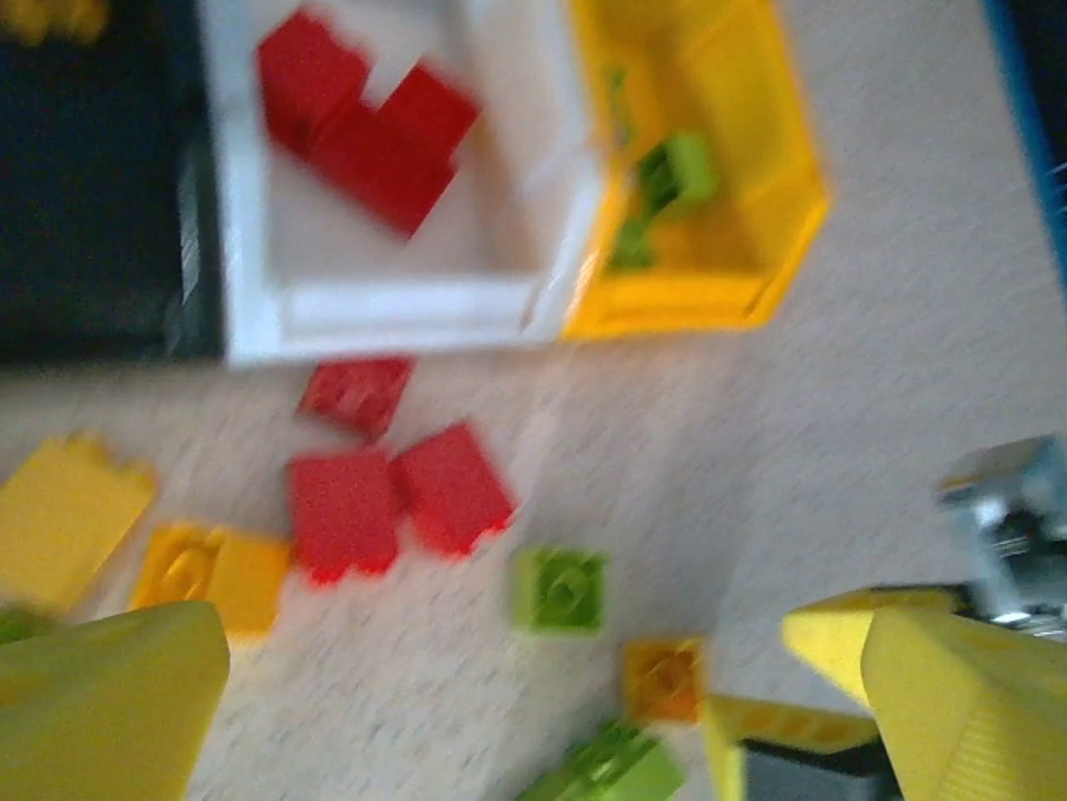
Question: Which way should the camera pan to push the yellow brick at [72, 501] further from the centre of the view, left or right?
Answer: Right

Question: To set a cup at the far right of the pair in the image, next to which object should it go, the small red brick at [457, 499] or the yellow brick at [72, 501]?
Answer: The small red brick

